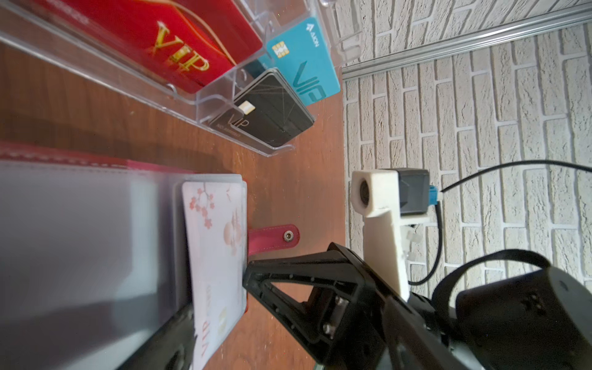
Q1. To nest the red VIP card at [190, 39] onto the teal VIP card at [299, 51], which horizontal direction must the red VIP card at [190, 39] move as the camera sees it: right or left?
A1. right

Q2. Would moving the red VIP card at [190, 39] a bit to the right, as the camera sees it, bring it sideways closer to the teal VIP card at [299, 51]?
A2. yes

